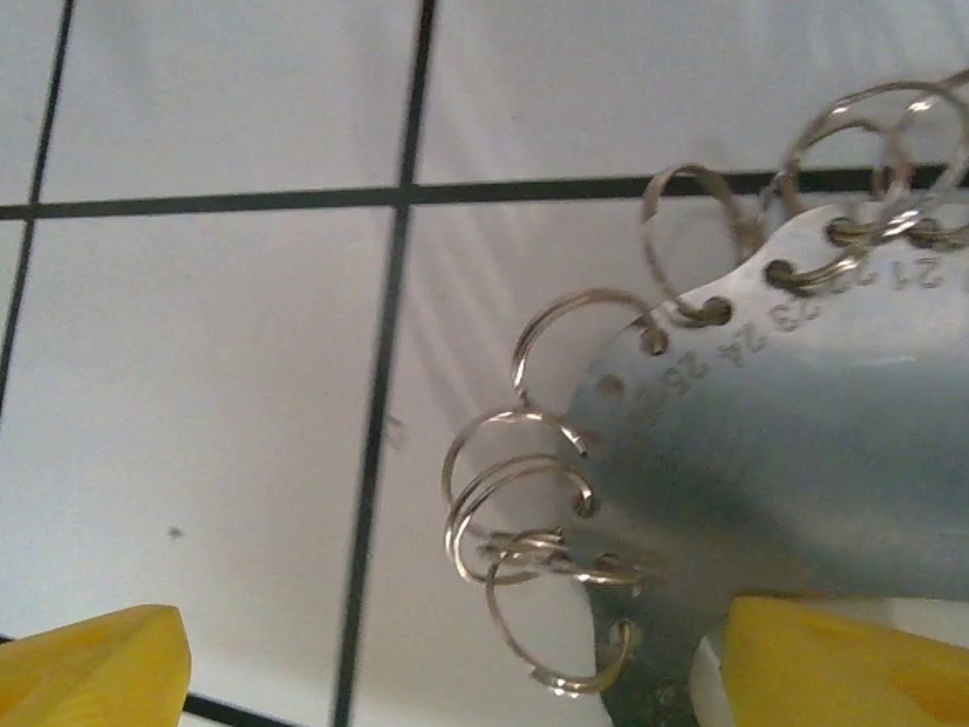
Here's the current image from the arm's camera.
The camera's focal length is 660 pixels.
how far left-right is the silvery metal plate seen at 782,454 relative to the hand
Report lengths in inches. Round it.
2 inches to the right
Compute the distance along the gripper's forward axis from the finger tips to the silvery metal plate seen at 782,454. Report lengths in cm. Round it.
roughly 1 centimeter
